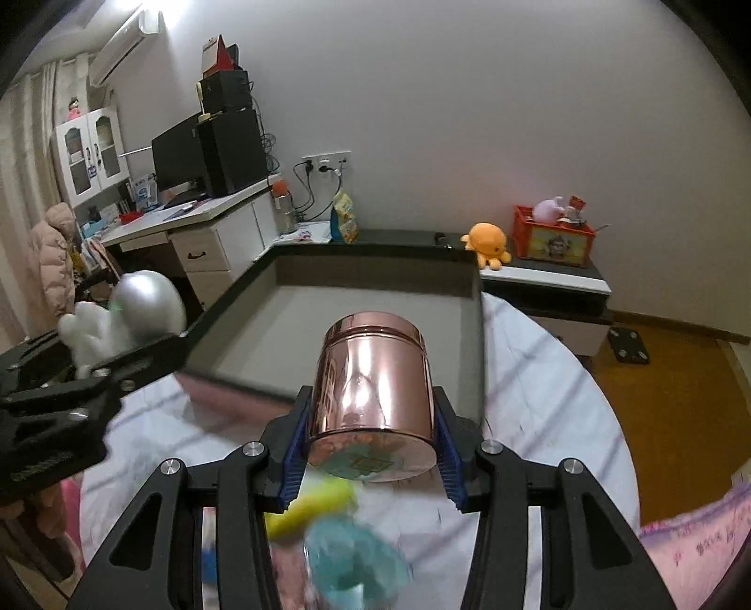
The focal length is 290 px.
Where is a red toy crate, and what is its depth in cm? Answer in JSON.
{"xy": [535, 240], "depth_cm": 94.2}
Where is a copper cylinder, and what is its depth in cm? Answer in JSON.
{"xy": [371, 422], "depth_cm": 7.7}
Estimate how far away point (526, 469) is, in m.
0.065
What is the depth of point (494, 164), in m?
0.992
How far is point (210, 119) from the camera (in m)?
0.811
